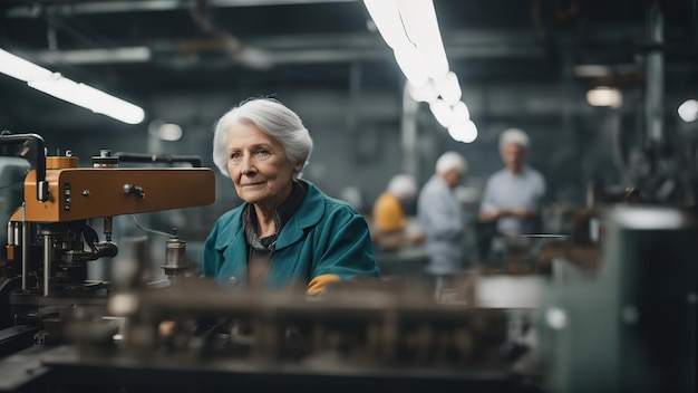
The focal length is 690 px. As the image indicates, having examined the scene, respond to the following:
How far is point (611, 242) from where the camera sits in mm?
1129

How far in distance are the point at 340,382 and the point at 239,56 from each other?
711cm

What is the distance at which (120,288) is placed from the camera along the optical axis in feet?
4.59

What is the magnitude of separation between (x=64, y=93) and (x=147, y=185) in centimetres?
227

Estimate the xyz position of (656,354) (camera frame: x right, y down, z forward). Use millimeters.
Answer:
(510, 262, 1146)

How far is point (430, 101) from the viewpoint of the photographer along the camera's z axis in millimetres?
5512

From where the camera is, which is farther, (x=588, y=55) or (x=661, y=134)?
(x=588, y=55)

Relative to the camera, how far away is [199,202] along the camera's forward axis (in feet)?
8.41

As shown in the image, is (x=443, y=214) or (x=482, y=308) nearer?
(x=482, y=308)

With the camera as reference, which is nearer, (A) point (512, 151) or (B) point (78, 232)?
(B) point (78, 232)

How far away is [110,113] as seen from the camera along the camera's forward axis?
15.1 ft

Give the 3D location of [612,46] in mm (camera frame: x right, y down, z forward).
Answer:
(2819, -1603, 7375)

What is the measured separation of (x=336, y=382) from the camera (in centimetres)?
129

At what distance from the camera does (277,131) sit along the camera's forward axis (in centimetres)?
226

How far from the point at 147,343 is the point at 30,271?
2.95 ft

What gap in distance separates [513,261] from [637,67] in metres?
6.10

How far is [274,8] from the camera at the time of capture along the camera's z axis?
319 inches

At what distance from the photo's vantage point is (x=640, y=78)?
6.09 meters

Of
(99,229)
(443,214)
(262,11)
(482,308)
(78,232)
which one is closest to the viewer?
(482,308)

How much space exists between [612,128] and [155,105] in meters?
6.60

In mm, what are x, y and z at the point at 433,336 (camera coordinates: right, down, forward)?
(159, 264, 1304)

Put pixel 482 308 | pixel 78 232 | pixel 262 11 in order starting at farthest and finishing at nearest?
1. pixel 262 11
2. pixel 78 232
3. pixel 482 308

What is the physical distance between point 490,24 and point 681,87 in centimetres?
248
